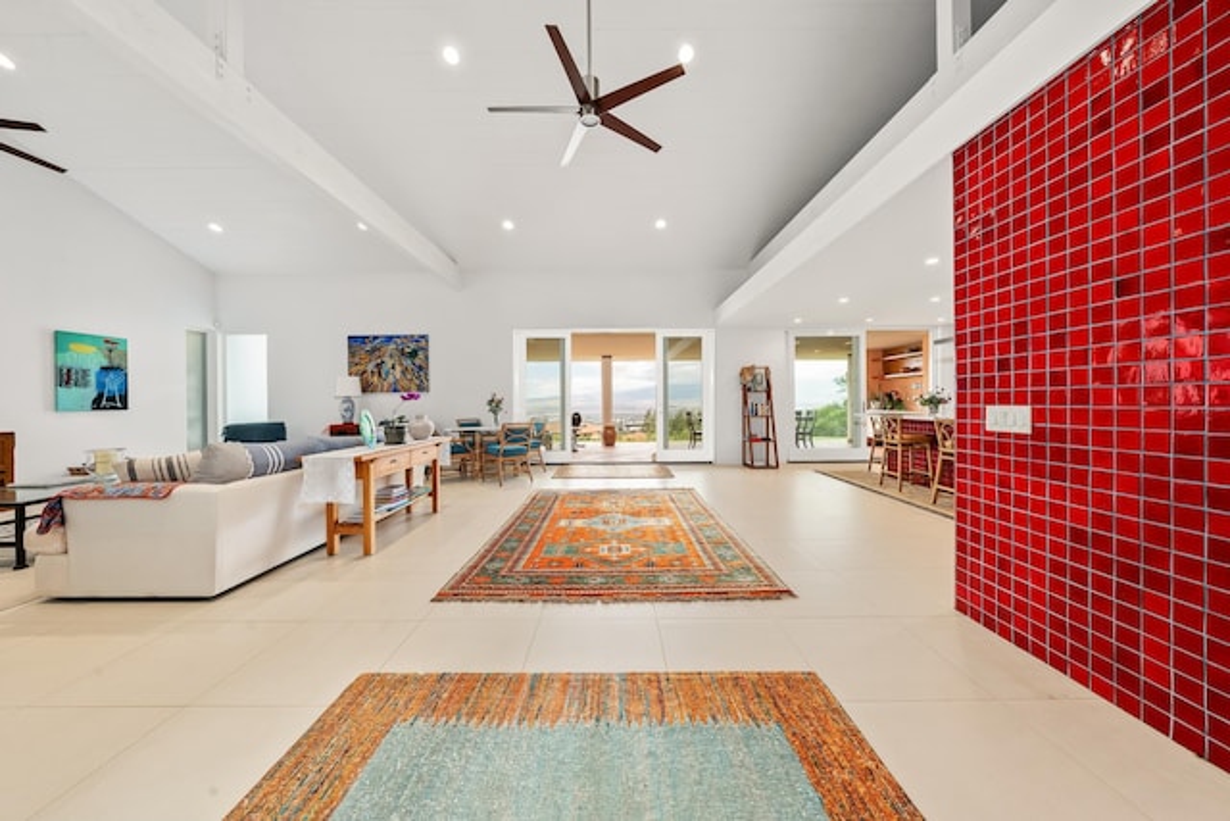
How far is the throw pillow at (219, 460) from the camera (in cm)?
295.3
